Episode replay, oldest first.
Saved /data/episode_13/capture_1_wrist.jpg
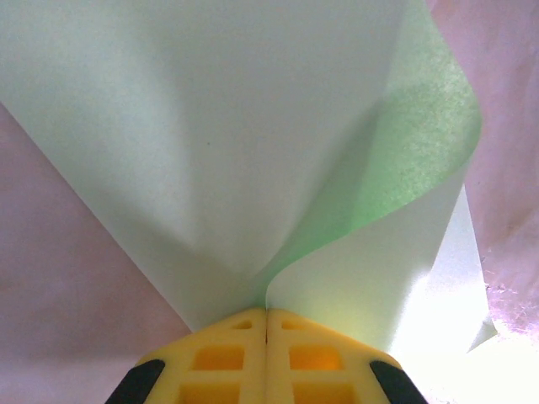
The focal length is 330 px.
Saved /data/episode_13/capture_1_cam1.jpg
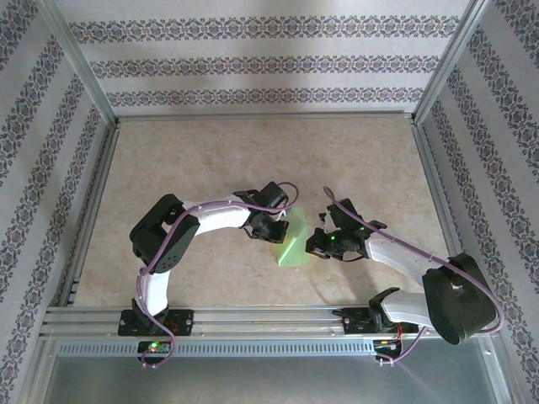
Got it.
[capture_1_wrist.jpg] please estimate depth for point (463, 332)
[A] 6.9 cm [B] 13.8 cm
[B] 13.8 cm
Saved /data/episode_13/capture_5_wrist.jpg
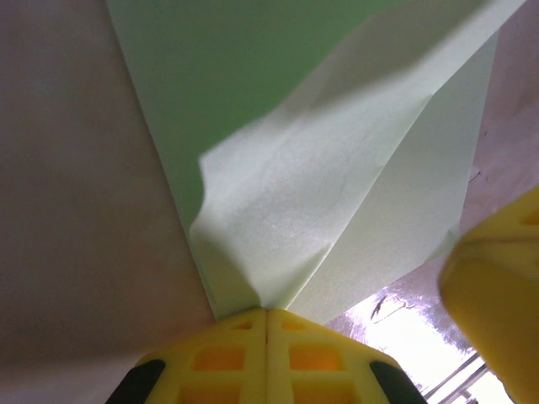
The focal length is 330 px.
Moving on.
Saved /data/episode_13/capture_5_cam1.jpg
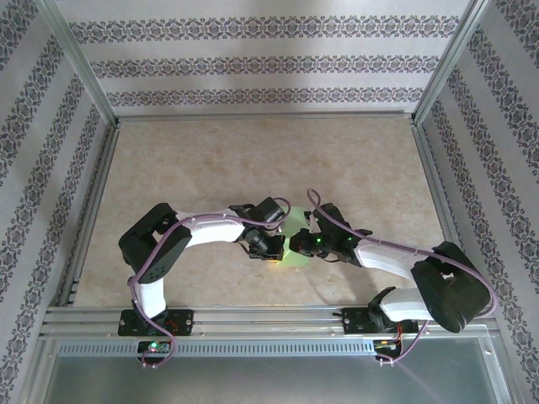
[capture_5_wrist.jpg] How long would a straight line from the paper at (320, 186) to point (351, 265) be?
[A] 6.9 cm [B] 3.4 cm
[B] 3.4 cm
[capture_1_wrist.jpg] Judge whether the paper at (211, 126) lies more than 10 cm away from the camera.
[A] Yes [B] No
[B] No
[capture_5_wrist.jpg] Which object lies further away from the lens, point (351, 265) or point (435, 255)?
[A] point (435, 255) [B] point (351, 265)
[A] point (435, 255)
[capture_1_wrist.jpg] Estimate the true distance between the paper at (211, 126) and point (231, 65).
1.4 cm.
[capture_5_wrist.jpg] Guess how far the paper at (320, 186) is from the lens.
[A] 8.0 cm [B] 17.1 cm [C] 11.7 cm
[A] 8.0 cm
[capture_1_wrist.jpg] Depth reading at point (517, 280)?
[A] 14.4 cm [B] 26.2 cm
[A] 14.4 cm
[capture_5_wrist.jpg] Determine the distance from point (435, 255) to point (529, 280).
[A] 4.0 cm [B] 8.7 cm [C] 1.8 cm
[B] 8.7 cm
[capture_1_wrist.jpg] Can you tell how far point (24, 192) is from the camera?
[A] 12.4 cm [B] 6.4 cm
[B] 6.4 cm
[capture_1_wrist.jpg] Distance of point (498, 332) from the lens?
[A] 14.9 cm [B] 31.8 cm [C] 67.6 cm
[A] 14.9 cm
